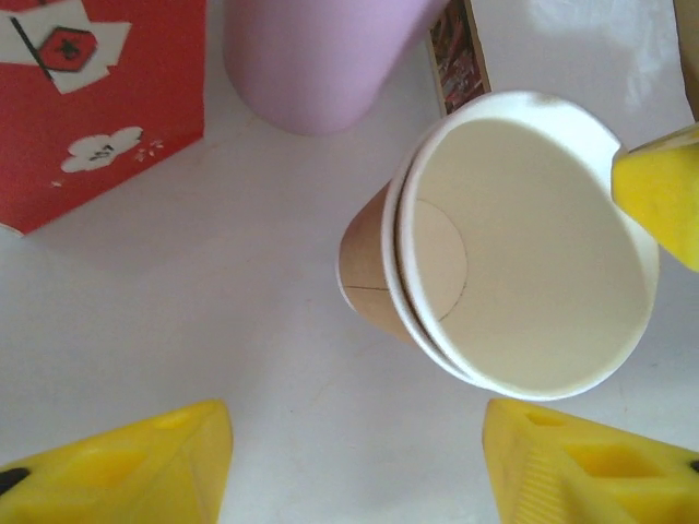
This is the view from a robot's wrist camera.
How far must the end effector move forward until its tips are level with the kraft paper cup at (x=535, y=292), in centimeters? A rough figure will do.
7 cm.
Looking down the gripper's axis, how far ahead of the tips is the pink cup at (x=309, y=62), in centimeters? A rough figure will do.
16 cm.
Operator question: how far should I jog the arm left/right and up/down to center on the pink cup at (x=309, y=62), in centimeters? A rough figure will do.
2 cm left / 7 cm up.
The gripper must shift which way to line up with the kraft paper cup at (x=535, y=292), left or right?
Right.
